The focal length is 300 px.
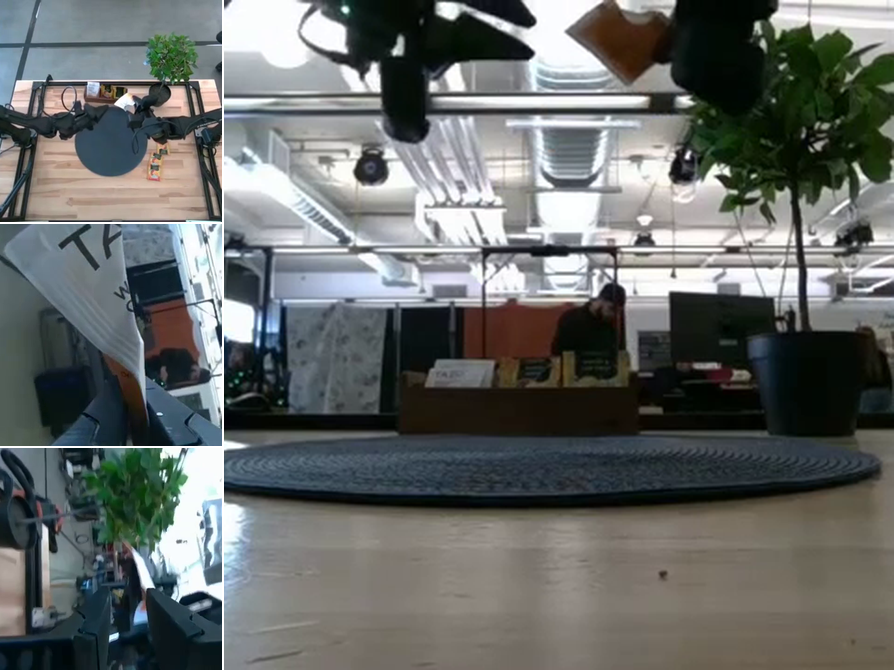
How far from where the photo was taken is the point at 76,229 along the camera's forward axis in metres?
0.082

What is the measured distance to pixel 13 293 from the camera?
2.622 metres

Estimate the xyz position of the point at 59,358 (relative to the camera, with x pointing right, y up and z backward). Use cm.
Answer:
(-53.7, -25.1, -308.7)

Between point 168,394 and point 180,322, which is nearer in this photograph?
point 168,394

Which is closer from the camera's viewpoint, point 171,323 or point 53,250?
point 53,250

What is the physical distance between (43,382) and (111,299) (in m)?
2.666

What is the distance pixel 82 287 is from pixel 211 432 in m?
0.048

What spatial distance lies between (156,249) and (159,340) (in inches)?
39.43

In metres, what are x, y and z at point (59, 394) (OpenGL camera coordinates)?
(-0.452, -0.523, -2.590)

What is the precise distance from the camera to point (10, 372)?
2292mm

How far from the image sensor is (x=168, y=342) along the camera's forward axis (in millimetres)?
3137

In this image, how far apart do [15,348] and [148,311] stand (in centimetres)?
145.5

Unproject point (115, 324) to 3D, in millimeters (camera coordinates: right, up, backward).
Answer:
(1, 3, -81)

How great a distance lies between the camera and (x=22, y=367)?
2.512 metres

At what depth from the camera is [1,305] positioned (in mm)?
2381

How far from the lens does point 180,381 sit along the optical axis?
307.6 cm

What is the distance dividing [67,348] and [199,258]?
84.65 inches

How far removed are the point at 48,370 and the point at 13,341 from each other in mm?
480

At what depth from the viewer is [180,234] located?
13.119ft

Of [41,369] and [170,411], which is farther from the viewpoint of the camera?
[41,369]

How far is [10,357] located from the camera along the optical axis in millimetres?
2344
